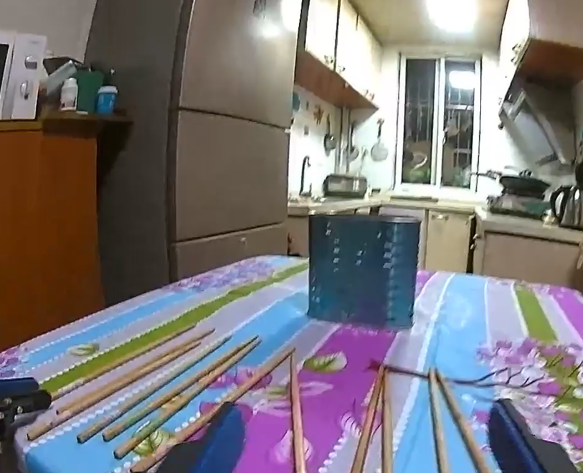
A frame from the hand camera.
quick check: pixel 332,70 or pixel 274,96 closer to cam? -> pixel 274,96
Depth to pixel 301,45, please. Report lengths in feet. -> 6.5
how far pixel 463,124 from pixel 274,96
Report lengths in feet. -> 8.7
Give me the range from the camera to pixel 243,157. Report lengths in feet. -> 3.9
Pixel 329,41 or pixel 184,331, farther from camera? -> pixel 329,41
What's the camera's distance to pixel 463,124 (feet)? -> 10.7
